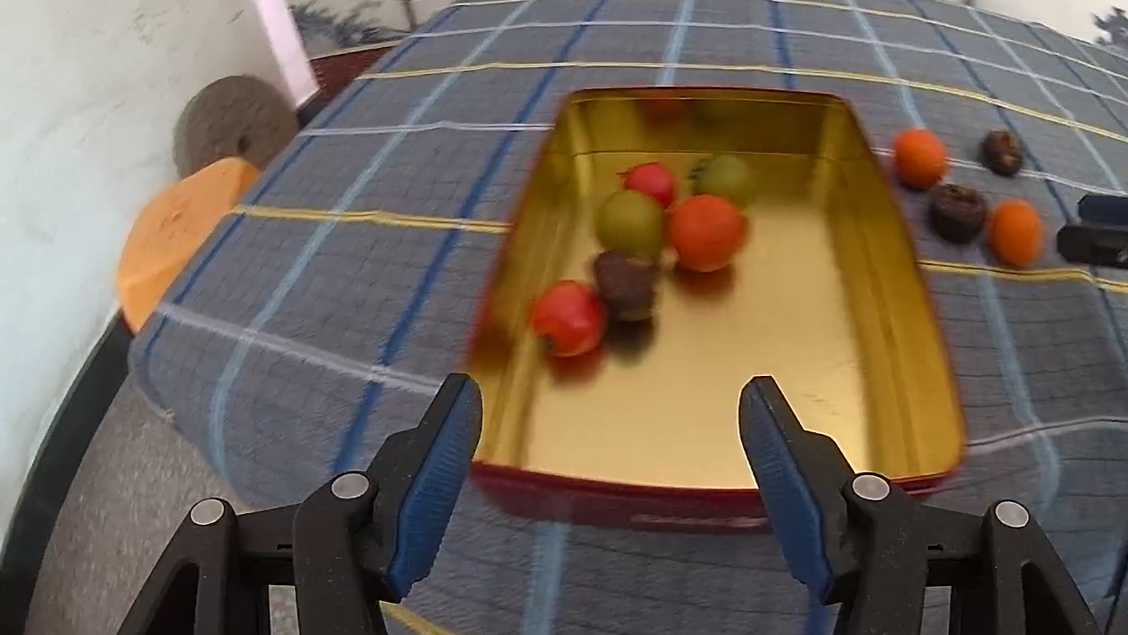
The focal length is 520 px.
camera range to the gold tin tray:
203 mm
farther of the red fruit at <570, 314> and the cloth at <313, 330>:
the cloth
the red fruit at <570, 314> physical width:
29 mm
